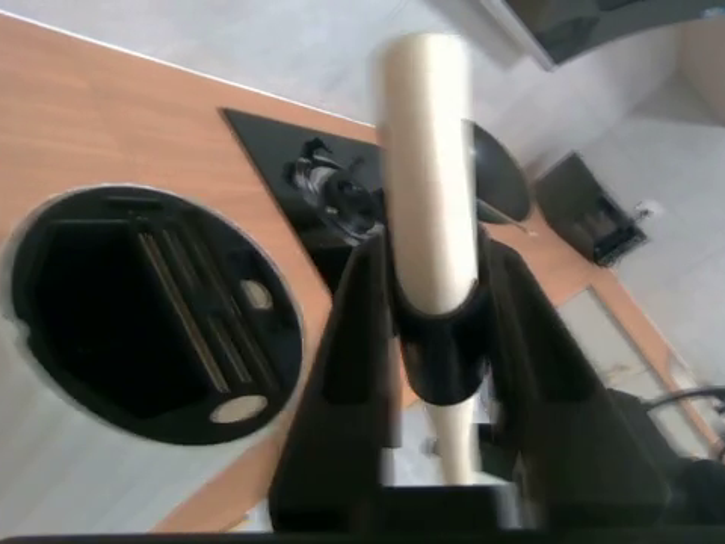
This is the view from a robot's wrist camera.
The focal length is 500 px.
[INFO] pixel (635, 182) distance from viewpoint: 207.8 cm
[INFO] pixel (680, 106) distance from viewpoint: 195.5 cm
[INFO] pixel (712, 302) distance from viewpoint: 197.6 cm
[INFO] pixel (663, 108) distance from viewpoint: 198.7 cm
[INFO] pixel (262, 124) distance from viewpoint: 81.0 cm
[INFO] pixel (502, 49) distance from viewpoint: 109.9 cm
